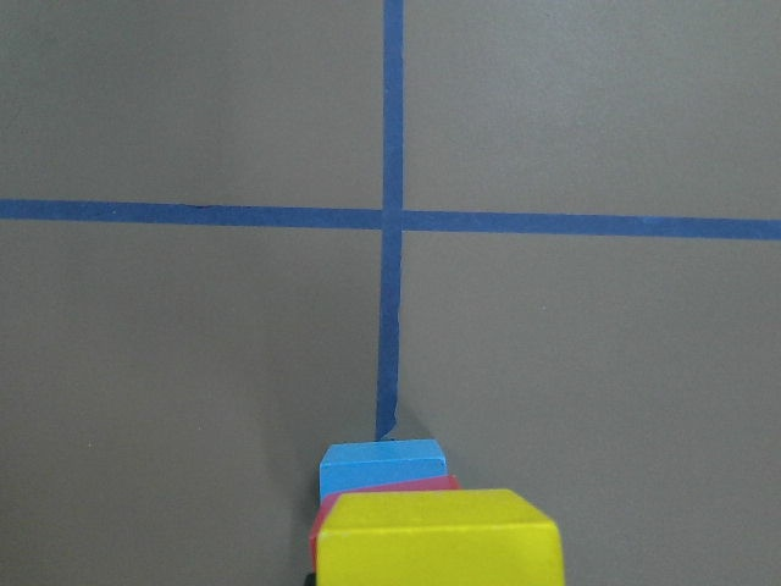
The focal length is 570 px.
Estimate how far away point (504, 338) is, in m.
0.274
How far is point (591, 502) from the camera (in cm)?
26.8
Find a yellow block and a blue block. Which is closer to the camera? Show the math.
Yellow block: at (439, 537), depth: about 13.8 cm
Blue block: at (380, 466), depth: about 22.0 cm
Compare the depths: 13.8 < 22.0
Closer to the camera: yellow block
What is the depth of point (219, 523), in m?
0.267
